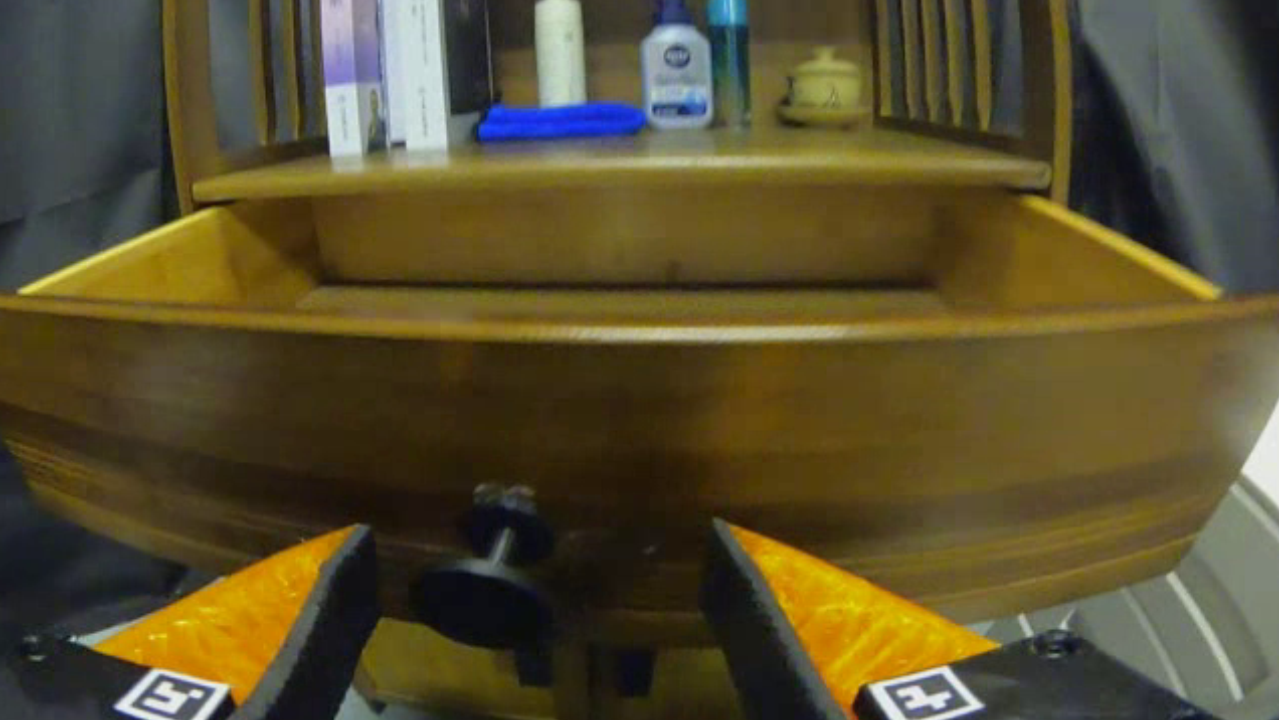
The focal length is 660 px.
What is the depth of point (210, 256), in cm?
38.5
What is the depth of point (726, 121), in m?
0.559
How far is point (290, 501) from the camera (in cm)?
18.7
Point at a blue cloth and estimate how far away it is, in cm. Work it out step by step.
Pixel: (594, 119)
Endpoints: (479, 124), (643, 117)
Apparent span = √((643 − 479)² + (124 − 117)²) = 164 px
Real span ≈ 13.3 cm
Distance = focal length × real span ÷ apparent span = 660 × 13.3 ÷ 164 = 53.5 cm
